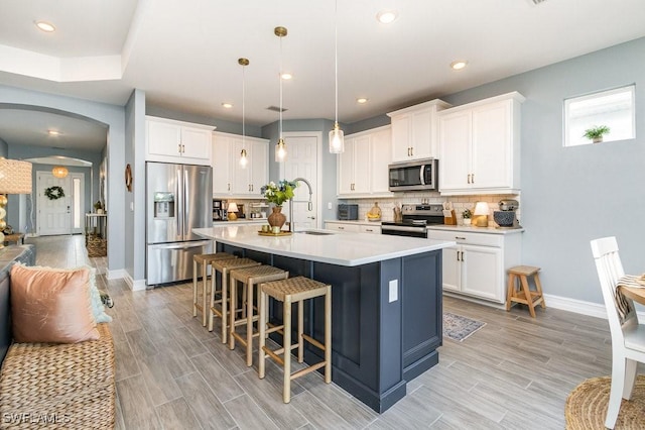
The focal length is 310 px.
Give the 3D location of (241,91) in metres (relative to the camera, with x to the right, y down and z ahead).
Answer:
(-1.14, -1.73, 4.31)

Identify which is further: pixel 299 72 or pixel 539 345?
pixel 299 72

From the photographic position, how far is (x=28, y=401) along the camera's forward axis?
4.39ft

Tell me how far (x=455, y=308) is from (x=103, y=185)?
1007 centimetres

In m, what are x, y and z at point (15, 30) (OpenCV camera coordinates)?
(-3.11, -1.87, 3.12)

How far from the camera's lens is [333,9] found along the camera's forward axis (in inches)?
99.0

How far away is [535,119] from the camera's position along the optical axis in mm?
3602

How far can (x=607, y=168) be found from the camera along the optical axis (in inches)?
124

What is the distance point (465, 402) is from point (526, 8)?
3.00 meters

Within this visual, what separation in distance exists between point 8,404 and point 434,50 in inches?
157

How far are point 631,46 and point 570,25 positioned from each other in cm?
86

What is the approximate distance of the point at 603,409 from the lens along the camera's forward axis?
1.77 metres

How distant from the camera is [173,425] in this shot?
5.47 feet

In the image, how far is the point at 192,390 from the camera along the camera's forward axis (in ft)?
6.53

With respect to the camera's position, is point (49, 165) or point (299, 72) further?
point (49, 165)

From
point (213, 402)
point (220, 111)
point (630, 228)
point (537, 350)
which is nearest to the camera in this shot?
point (213, 402)

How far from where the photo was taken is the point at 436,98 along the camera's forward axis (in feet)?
14.9

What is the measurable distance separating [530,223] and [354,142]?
3.02 metres

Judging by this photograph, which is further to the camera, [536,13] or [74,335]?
[536,13]

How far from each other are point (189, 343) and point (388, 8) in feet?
10.6

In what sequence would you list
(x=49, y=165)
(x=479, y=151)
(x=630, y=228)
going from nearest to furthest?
(x=630, y=228), (x=479, y=151), (x=49, y=165)

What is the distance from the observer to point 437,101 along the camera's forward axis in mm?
4156

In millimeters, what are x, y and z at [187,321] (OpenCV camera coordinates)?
(-1369, 1082, 3133)
